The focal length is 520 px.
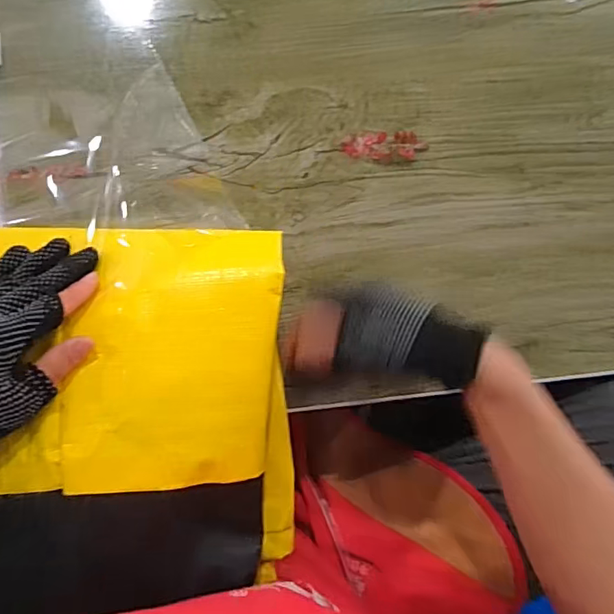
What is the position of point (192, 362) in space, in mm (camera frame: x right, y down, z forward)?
(-80, 36, 337)

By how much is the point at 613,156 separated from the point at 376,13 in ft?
0.810

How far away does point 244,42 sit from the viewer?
17.55 inches

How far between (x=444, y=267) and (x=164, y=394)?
0.268 metres

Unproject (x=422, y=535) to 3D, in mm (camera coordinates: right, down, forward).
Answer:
(88, 192, 481)

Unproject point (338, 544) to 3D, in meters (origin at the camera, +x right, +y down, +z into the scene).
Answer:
(0.019, 0.210, 0.489)

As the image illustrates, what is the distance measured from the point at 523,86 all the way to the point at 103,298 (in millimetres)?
421

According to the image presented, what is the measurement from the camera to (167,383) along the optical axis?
1.083 ft

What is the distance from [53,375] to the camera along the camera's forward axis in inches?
11.70

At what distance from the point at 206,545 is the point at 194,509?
0.025 meters

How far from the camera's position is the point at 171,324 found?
339 millimetres

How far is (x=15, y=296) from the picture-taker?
300 millimetres

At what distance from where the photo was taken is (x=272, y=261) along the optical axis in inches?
14.31

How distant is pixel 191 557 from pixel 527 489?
8.68 inches

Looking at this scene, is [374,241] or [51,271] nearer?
[51,271]

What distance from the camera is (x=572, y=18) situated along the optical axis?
0.530 meters

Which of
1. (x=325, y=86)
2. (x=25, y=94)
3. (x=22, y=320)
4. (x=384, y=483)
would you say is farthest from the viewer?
(x=384, y=483)

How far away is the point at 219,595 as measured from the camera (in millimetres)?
306

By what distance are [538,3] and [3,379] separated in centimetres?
55.6

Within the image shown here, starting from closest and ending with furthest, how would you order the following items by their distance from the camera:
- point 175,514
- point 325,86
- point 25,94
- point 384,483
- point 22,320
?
point 22,320 → point 175,514 → point 25,94 → point 325,86 → point 384,483

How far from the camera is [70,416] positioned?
1.013 ft

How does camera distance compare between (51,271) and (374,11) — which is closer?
(51,271)

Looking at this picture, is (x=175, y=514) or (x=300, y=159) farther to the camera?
(x=300, y=159)
